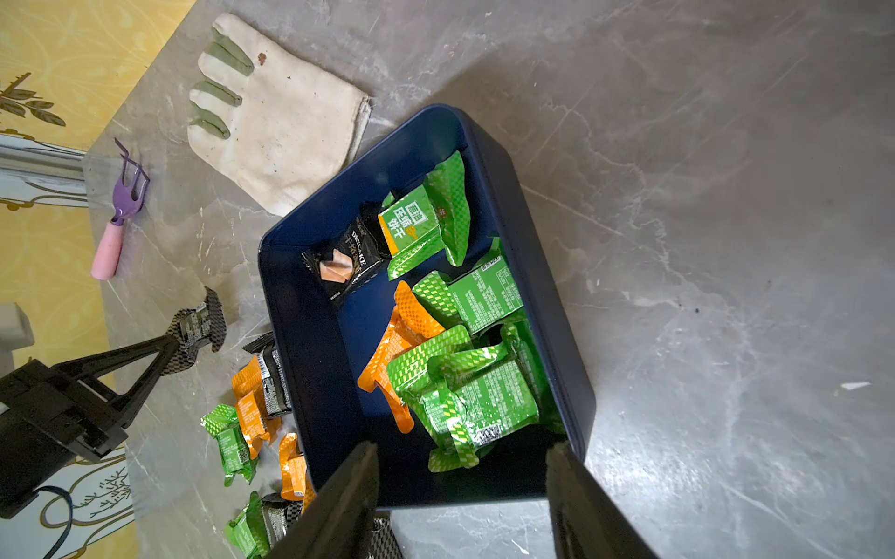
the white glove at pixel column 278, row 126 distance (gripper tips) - 12.9 inches
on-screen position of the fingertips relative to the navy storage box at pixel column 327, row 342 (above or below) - below
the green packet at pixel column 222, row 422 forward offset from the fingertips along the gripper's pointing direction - 7.2 inches
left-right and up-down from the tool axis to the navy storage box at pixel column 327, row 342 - left: 4.2 inches, down: 3.0 inches
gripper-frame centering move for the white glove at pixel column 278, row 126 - left: 6.8 inches, up: 3.0 inches
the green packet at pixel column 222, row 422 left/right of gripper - left
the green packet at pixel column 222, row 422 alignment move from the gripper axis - left: 10.3 inches, down: 7.9 inches
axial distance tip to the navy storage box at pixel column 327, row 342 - 6.0 inches
